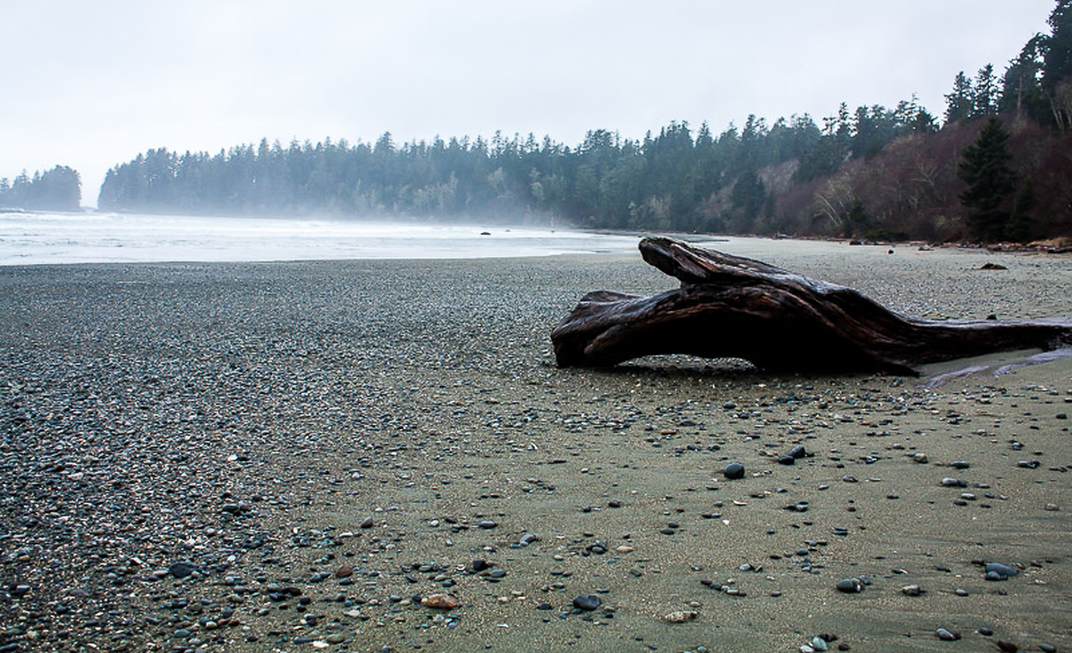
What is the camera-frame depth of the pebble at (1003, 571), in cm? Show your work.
Edges: (984, 571), (1018, 571)
Actual span across the view ~ 13.6 cm
Span in the image = 1018 - 984 = 34 px
Focal length ~ 710 px
Distance = focal length * actual span / span in the image = 710 * 13.6 / 34 = 284.0 cm
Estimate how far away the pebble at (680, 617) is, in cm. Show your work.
Edges: (662, 618), (698, 615)
Actual span across the view ~ 14.0 cm
Span in the image = sqrt((698 - 662)**2 + (618 - 615)**2) = 36 px
Distance = focal length * actual span / span in the image = 710 * 14.0 / 36 = 276.1 cm
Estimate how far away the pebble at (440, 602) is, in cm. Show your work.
Edges: (421, 600), (458, 604)
Actual span across the view ~ 15.8 cm
Span in the image = sqrt((458 - 421)**2 + (604 - 600)**2) = 37 px
Distance = focal length * actual span / span in the image = 710 * 15.8 / 37 = 303.2 cm
